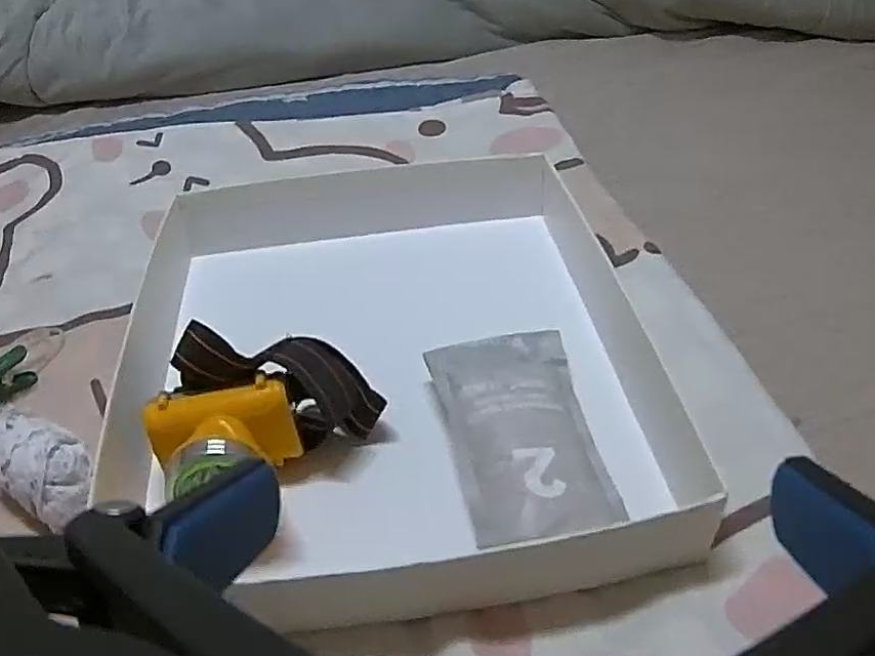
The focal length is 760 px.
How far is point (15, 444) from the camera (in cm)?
30.9
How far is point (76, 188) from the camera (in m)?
0.560
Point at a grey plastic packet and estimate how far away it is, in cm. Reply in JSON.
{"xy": [529, 463], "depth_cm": 34.1}
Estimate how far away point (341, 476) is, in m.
0.358
